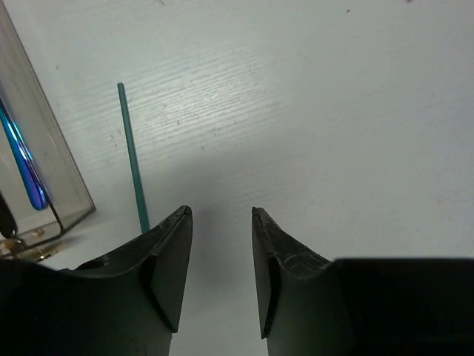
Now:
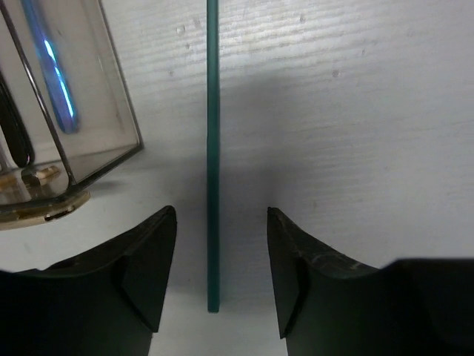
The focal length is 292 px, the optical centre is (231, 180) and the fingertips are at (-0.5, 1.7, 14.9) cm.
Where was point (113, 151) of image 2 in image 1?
[77, 214]
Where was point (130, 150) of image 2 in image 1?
[87, 211]
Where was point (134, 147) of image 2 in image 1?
[89, 209]
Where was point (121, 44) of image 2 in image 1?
[74, 150]
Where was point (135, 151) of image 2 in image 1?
[91, 212]
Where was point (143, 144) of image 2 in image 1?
[95, 207]
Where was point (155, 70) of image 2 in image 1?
[97, 161]
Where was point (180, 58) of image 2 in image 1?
[112, 153]
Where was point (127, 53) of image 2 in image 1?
[78, 154]
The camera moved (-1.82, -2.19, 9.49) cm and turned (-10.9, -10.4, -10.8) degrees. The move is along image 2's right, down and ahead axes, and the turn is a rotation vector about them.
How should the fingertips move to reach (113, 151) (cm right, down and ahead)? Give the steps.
In image 1: (77, 214)
Lens distortion: small, but the shift is too small to rely on once the turn is undone
Depth by eye ≈ 13.7 cm
Right of the camera = (x - centre x) · depth / focal length = (113 - 231) · 13.7 / 292 = -5.5 cm
Down from the camera = (y - centre y) · depth / focal length = (151 - 180) · 13.7 / 292 = -1.4 cm
Offset = (right, down, depth) - fingertips = (-5.5, -1.4, 13.7) - (-0.5, 1.7, 14.9) = (-5.0, -3.1, -1.2) cm
Between the fingers? no
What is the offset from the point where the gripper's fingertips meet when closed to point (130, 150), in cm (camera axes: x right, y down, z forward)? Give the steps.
In image 1: (87, 211)
Lens distortion: small, but the shift is too small to rely on once the turn is undone
Depth by eye ≈ 13.3 cm
Right of the camera = (x - centre x) · depth / focal length = (130 - 231) · 13.3 / 292 = -4.6 cm
Down from the camera = (y - centre y) · depth / focal length = (150 - 180) · 13.3 / 292 = -1.4 cm
Offset = (right, down, depth) - fingertips = (-4.6, -1.4, 13.3) - (-0.5, 1.7, 14.9) = (-4.1, -3.1, -1.6) cm
Between the fingers? no
